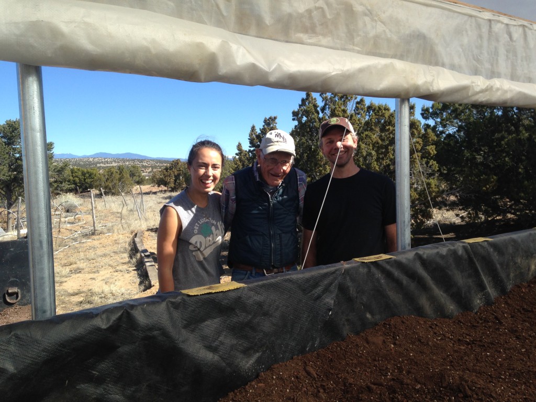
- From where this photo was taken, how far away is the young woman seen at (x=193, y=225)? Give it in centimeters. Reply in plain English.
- Relative to the camera, the young woman seen at (x=193, y=225) sits at a depth of 280.6 cm.
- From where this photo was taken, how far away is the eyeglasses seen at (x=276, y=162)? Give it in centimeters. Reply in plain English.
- Relative to the camera, the eyeglasses seen at (x=276, y=162) sits at a depth of 295.0 cm.
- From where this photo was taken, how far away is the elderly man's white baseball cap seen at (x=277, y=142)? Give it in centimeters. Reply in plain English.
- Relative to the camera, the elderly man's white baseball cap seen at (x=277, y=142) sits at a depth of 291.1 cm.
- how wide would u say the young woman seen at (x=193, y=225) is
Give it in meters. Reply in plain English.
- The estimated width of the young woman seen at (x=193, y=225) is 0.324 m.
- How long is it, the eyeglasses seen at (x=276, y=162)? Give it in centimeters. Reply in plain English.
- Judging from the image, the eyeglasses seen at (x=276, y=162) is about 15.2 cm long.
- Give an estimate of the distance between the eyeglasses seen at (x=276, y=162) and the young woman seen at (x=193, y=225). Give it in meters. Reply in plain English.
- In the real scene, the eyeglasses seen at (x=276, y=162) and the young woman seen at (x=193, y=225) are separated by 0.558 m, point to point.
